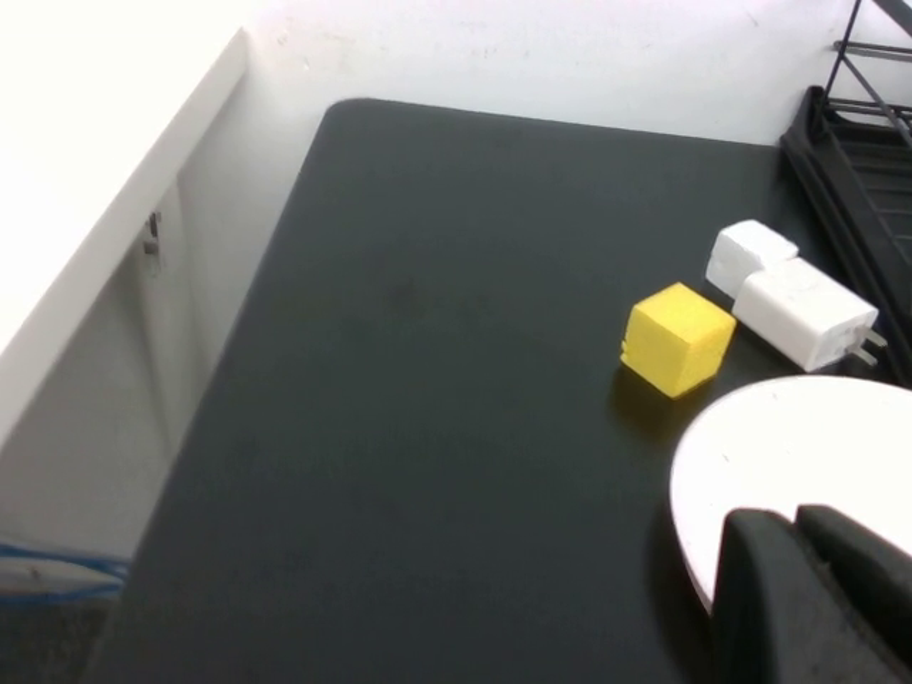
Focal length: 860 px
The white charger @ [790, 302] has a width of 50 millimeters.
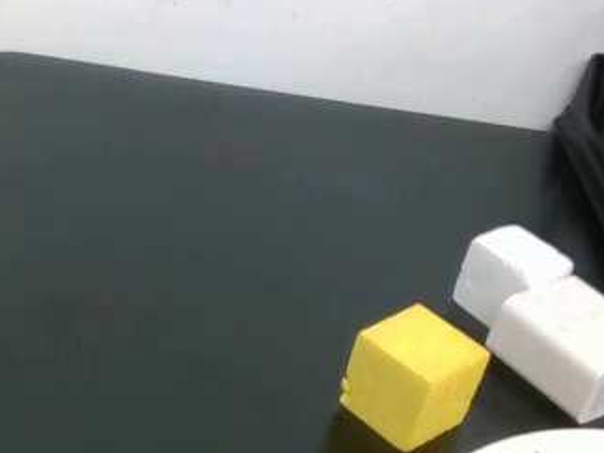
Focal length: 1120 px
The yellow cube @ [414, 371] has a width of 54 millimeters.
